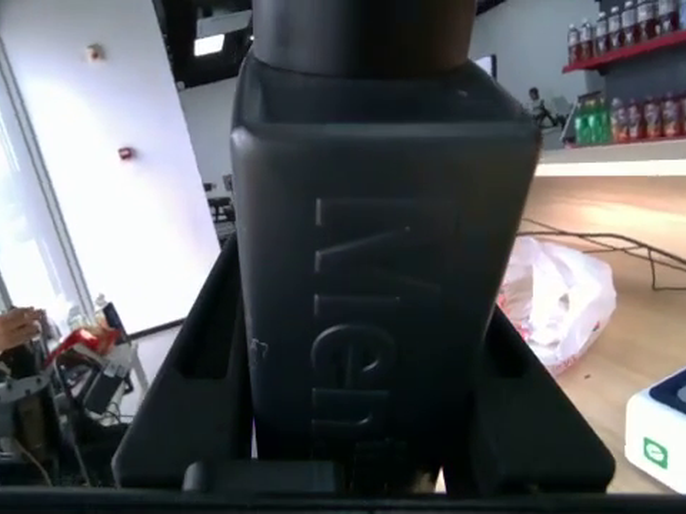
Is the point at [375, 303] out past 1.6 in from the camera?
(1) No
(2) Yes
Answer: 2
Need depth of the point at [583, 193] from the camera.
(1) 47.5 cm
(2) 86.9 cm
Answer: 2
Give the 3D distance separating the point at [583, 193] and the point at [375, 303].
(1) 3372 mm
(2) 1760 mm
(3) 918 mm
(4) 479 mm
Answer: 3
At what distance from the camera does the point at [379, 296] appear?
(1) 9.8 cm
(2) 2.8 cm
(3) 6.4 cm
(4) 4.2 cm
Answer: 3
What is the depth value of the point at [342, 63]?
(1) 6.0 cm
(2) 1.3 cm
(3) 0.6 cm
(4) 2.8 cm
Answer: 1
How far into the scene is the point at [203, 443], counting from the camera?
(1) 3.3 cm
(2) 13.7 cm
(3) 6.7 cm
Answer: 3
